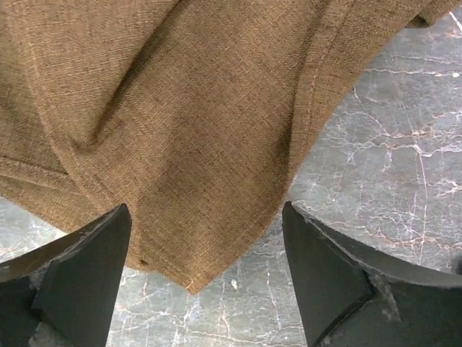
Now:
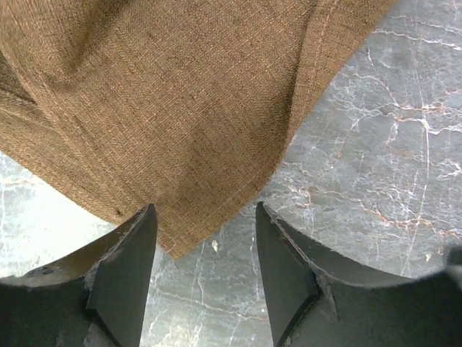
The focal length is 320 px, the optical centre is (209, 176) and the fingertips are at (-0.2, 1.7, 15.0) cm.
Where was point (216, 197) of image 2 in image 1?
[227, 237]
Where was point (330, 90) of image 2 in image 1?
[323, 130]
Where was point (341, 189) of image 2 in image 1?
[345, 219]
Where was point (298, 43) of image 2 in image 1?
[291, 93]
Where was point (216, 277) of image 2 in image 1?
[239, 312]
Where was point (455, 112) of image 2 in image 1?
[445, 134]
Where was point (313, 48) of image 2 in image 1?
[306, 97]
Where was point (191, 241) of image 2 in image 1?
[207, 277]
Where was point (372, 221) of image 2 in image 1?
[378, 244]
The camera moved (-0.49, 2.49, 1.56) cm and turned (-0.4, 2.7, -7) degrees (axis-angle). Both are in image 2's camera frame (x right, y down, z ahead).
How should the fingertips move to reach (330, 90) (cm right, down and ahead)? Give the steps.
In image 1: (323, 130)
Lens distortion: small
With the camera's turn undone = (323, 130) rotated by (0.4, -2.7, 7) degrees = (311, 142)
Parallax in y = 142 - 90 = 52 px
Pixels from centre = 142 - 176 = -34 px
Depth = (focal length * move down - pixels from centre * move ahead) / parallax = (320 * 2.49 - (-34) * 1.56) / 52 = (796.8 - (-53.04)) / 52 = 849.84 / 52 = 16.3 cm
Right of the camera = (x - centre x) * depth / focal length = (330 - 209) * 16.3 / 320 = 6.2 cm
Down from the camera = (y - centre y) * depth / focal length = (90 - 176) * 16.3 / 320 = -4.4 cm
Offset = (right, down, depth) - fingertips = (6.2, -4.4, 16.3) - (-0.2, 1.7, 15.0) = (6.4, -6.1, 1.3) cm
Between the fingers? no
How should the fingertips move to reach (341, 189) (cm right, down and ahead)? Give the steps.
In image 1: (345, 219)
Lens distortion: small
With the camera's turn undone = (345, 219) rotated by (0.4, -2.7, 7) degrees = (321, 231)
Parallax in y = 231 - 189 = 42 px
Pixels from centre = 231 - 176 = 55 px
Depth = (focal length * move down - pixels from centre * move ahead) / parallax = (320 * 2.49 - 55 * 1.56) / 42 = (796.8 - 85.8) / 42 = 711 / 42 = 16.9 cm
Right of the camera = (x - centre x) * depth / focal length = (341 - 209) * 16.9 / 320 = 7.0 cm
Down from the camera = (y - centre y) * depth / focal length = (189 - 176) * 16.9 / 320 = 0.7 cm
Offset = (right, down, depth) - fingertips = (7.0, 0.7, 16.9) - (-0.2, 1.7, 15.0) = (7.2, -1.0, 1.9) cm
Between the fingers? no
